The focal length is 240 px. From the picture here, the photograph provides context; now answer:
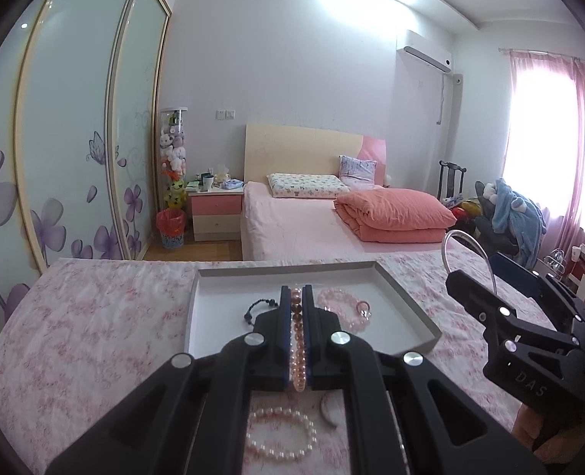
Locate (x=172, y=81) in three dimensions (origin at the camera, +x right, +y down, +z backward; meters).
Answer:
(-1.098, -1.405, -1.576)

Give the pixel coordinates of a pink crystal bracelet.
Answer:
(341, 306)

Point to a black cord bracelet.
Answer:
(259,309)

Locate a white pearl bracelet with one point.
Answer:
(280,434)

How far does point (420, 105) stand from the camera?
219.1 centimetres

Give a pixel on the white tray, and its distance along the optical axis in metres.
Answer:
(420, 315), 0.302 metres

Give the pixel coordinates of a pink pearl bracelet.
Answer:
[297,353]

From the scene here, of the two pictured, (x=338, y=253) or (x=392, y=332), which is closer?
(x=392, y=332)

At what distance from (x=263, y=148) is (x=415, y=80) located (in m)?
2.000

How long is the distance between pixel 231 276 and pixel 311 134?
2.002m

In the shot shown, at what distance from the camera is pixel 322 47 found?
1725 mm

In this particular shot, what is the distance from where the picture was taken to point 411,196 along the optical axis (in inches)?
52.59

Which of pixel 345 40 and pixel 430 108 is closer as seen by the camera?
pixel 345 40

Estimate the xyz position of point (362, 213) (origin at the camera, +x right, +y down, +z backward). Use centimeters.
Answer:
(39.0, -13.5, -127.3)

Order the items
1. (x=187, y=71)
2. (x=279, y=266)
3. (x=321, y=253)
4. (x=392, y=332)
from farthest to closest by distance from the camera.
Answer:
1. (x=187, y=71)
2. (x=321, y=253)
3. (x=279, y=266)
4. (x=392, y=332)

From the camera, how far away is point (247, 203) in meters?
1.745

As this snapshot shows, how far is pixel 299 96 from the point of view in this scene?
6.321 feet

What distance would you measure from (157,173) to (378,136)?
7.416 feet

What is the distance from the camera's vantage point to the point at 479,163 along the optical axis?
2.022m

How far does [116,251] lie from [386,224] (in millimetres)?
1657

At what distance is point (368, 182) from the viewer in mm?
2192

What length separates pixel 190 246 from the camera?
73.63 inches
